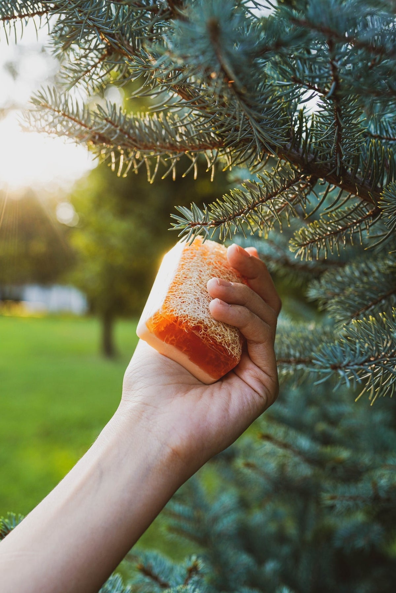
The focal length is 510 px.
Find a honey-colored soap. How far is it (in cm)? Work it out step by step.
Location: (191, 312)
Edge pixels: (184, 242), (200, 380)
Apparent size = √((200 - 184)² + (380 - 242)²) = 139 px
Real size ≈ 7.2 cm
Depth = focal length × real size / apparent size = 510 × 7.2 / 139 = 26.4 cm
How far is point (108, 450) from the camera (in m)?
0.251
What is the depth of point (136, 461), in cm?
24.5
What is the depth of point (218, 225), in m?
0.224
